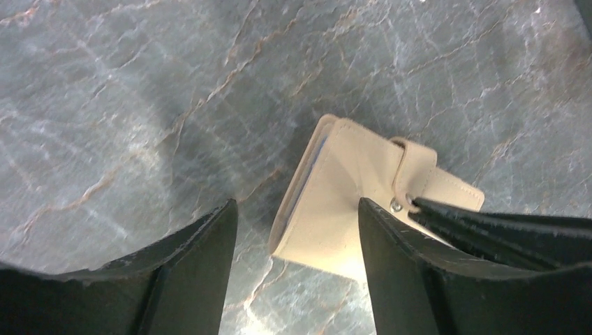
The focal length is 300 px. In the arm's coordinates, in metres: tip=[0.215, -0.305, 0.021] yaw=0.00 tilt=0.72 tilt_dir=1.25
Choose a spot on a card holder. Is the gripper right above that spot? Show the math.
Card holder: at (356, 165)
Where the gripper would land: (296, 206)
Gap right in the image ≈ 0.029 m
Gap up in the image ≈ 0.020 m
Image right, in the arm's axes = (cos(yaw), sin(yaw)) = (cos(0.00), sin(0.00)) = (1.000, 0.000)
Image up, in the arm's axes = (-sin(yaw), cos(yaw)) = (0.000, 1.000)
Move = gap right × image right + gap up × image up = 0.029 × (1.000, 0.000) + 0.020 × (0.000, 1.000) = (0.029, 0.020) m
Target = tip + move = (0.215, -0.305) + (0.029, 0.020) = (0.244, -0.285) m
Length of the move = √(0.029² + 0.020²) = 0.035 m
Lined up (within 0.02 m)? 0.035 ≥ 0.02, so no
